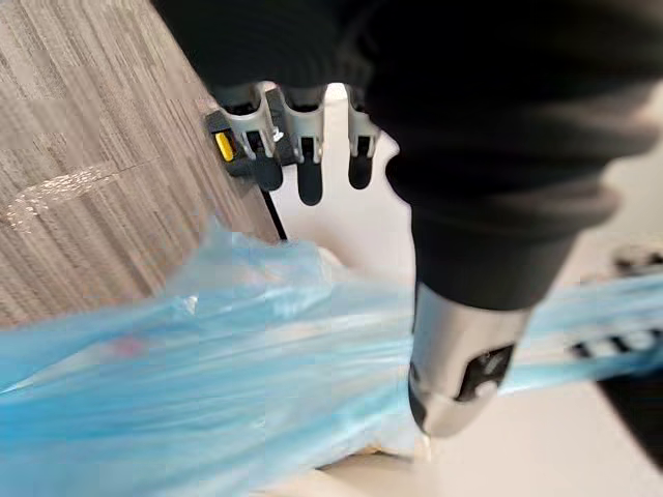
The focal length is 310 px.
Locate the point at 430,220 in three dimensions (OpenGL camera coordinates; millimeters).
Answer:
(15, 6, -54)

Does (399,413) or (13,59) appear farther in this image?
(13,59)

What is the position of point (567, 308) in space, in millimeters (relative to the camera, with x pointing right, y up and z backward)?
(100, -23, -141)

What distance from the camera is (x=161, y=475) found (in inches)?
4.60

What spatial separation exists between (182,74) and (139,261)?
0.853 meters

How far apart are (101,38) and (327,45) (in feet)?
4.133

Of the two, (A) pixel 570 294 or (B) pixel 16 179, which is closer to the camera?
(A) pixel 570 294

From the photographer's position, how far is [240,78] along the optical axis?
0.071 m

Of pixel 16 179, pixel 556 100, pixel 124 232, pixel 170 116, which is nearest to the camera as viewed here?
pixel 556 100

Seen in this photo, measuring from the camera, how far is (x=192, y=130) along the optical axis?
127.8 cm

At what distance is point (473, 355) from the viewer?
0.221ft

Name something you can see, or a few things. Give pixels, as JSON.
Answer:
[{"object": "film", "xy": [186, 361]}]

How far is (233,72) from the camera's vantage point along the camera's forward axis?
0.070 meters

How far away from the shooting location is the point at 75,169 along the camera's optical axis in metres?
0.770

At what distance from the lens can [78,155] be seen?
78.5 centimetres

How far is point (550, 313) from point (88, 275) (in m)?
0.939

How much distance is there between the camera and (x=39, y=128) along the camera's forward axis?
704mm

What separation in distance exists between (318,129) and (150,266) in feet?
3.221
